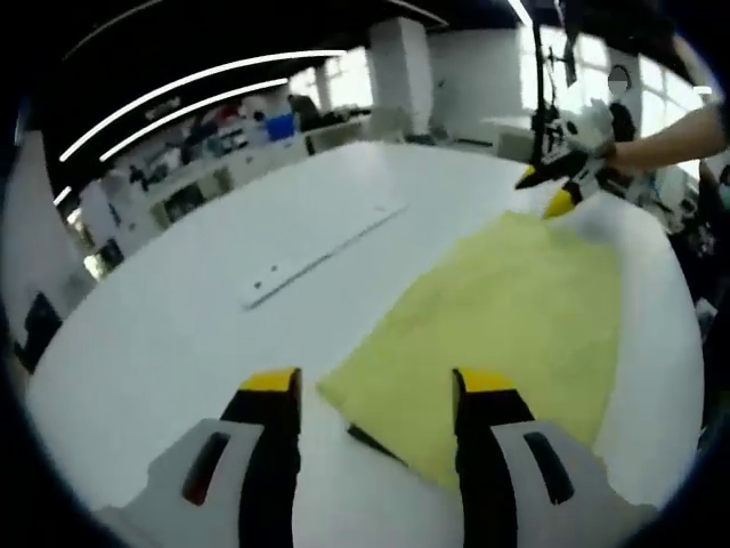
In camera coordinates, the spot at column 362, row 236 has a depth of thirty-four centimetres.
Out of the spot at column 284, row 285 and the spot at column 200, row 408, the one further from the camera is the spot at column 284, row 285.
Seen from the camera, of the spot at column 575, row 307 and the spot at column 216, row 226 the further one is the spot at column 216, row 226.
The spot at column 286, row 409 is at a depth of eight centimetres.
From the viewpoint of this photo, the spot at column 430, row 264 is twenty-seven centimetres away.
